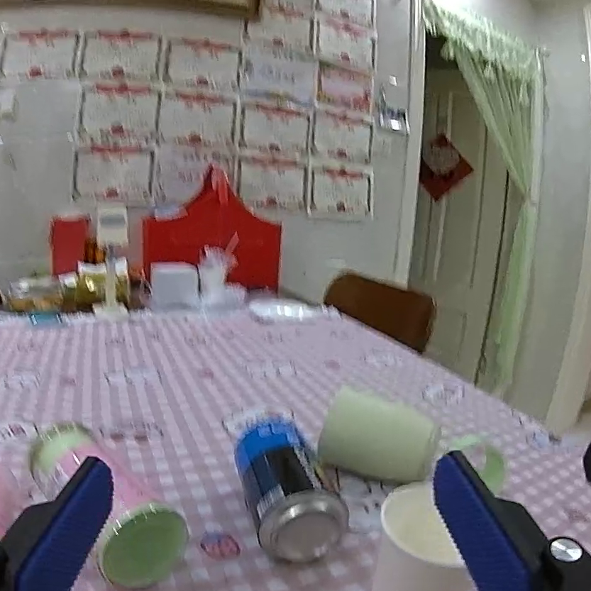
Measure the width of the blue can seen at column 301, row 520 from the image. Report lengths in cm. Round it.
6 centimetres.

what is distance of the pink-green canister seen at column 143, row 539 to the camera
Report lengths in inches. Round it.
9 inches.

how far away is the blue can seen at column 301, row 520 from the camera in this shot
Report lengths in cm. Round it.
27 centimetres.

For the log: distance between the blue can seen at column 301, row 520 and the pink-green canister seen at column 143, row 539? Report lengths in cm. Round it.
10 centimetres.

